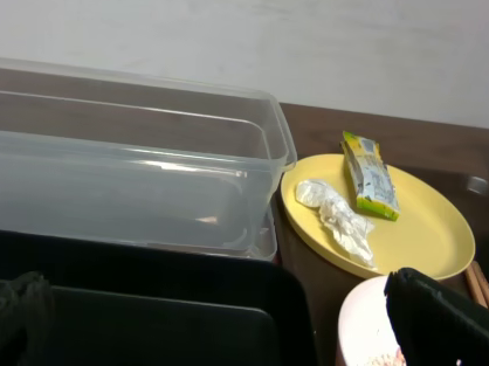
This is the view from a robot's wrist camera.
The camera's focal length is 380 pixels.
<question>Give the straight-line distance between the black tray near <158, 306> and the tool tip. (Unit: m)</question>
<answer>0.198</answer>
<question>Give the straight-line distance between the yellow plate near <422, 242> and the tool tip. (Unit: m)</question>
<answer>0.343</answer>
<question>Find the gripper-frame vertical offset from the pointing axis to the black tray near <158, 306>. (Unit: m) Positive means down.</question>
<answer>0.146</answer>
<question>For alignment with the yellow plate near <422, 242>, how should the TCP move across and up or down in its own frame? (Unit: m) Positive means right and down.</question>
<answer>(0.201, 0.165)</answer>
